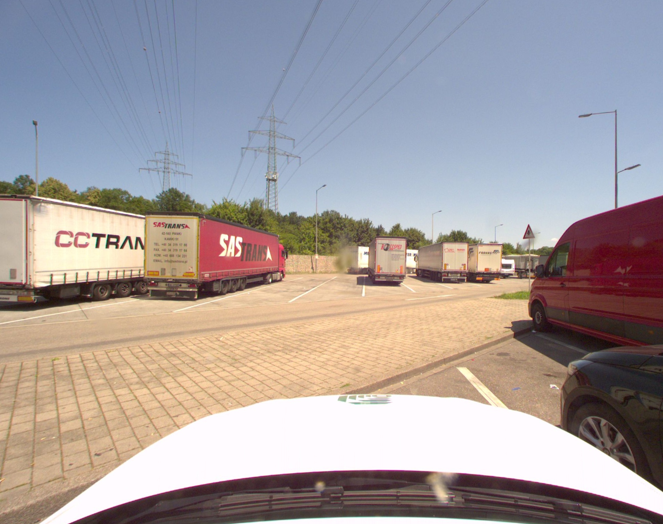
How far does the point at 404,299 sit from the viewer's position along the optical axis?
54.3ft

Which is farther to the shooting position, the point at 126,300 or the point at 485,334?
the point at 126,300

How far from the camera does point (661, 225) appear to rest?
13.6 ft

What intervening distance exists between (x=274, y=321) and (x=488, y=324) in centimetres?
576

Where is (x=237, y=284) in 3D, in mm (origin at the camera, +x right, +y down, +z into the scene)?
(-5526, 1345, 20289)

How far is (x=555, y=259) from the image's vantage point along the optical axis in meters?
6.96

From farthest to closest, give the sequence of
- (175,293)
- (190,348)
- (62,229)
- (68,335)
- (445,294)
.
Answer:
(445,294)
(175,293)
(62,229)
(68,335)
(190,348)

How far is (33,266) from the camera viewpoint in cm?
1256

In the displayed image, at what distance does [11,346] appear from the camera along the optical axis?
7.23 meters

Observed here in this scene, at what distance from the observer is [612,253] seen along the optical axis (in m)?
5.06

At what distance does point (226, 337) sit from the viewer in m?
6.84

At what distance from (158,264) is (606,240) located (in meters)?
16.4

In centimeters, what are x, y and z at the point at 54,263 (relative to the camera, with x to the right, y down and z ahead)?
(-1020, 6, 1325)

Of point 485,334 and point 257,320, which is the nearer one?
point 485,334

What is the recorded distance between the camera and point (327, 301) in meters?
15.7

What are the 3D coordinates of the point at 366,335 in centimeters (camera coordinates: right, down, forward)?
(77, 154, 691)

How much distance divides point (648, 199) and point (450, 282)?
93.7ft

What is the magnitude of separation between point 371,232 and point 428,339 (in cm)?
5518

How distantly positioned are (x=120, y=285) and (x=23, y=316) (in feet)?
15.9

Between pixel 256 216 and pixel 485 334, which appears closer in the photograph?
pixel 485 334

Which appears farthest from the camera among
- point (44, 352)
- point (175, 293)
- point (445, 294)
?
point (445, 294)

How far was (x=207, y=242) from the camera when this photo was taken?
53.7 feet

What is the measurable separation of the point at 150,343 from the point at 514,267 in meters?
45.4
